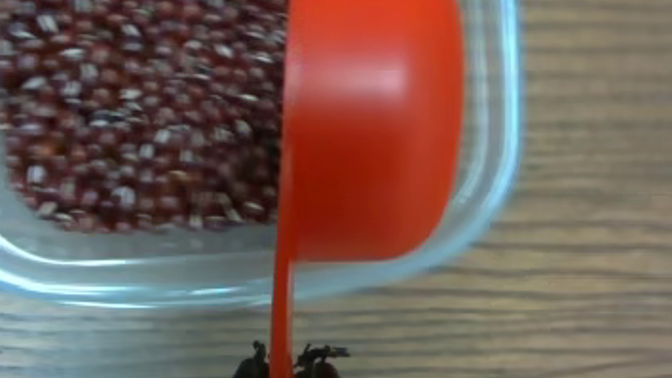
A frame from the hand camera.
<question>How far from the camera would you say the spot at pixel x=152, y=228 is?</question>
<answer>0.189 m.</answer>
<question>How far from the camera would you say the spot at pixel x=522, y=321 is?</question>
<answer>0.255 m.</answer>
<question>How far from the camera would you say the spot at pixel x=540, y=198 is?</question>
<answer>0.255 m.</answer>
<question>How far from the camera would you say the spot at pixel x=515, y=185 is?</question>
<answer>0.252 m.</answer>
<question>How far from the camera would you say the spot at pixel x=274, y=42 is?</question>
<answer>0.196 m.</answer>
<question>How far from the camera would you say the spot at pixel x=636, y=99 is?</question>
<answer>0.264 m.</answer>
